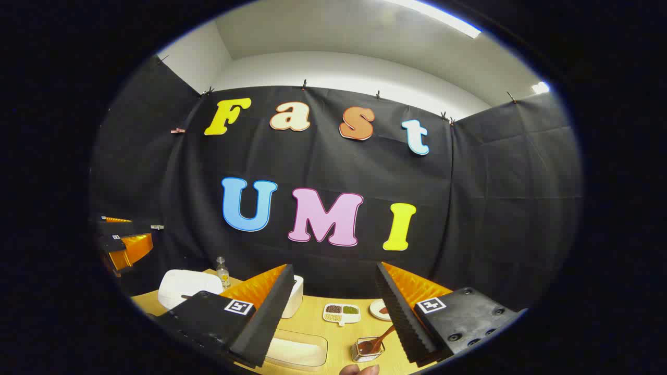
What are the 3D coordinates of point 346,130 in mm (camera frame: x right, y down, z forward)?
(74, -406, 910)

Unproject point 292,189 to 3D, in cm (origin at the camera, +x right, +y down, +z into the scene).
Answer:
(-21.3, -1.7, 84.5)

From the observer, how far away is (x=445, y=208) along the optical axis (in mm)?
905

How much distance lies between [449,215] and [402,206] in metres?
0.381

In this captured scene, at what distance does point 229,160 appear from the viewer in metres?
0.791

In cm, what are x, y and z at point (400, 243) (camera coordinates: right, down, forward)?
(37.9, 33.0, 85.0)

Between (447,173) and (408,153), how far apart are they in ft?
1.127

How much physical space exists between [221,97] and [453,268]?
6.221 feet

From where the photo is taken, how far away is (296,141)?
873mm

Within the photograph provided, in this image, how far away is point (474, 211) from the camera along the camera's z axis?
716 mm

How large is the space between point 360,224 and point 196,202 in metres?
0.935

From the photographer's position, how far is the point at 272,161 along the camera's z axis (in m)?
0.847

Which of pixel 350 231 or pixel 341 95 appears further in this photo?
pixel 341 95

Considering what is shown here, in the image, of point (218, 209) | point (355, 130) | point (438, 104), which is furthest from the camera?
point (438, 104)

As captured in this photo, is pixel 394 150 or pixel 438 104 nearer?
pixel 394 150

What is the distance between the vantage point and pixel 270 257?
2.607 ft

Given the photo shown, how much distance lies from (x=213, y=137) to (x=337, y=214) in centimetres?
89.0

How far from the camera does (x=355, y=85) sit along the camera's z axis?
1.023 metres

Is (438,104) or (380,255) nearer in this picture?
(380,255)

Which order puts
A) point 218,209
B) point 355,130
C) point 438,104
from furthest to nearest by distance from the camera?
point 438,104, point 355,130, point 218,209

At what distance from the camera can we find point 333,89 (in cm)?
94.6

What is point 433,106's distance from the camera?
106.7 centimetres

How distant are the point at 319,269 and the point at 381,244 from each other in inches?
14.48
